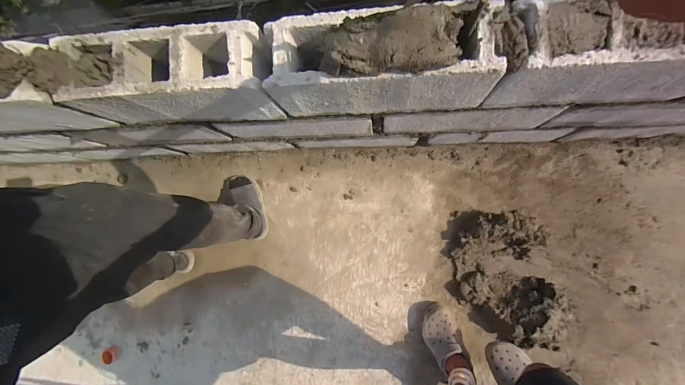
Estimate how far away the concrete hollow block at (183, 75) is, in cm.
65.4
